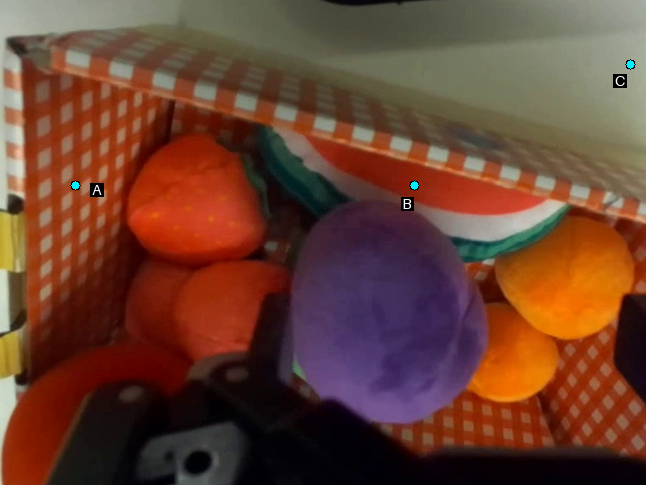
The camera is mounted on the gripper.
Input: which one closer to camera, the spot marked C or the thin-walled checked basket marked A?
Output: thin-walled checked basket marked A
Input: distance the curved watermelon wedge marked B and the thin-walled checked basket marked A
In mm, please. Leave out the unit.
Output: 121
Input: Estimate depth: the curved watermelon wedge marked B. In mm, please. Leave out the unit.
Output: 226
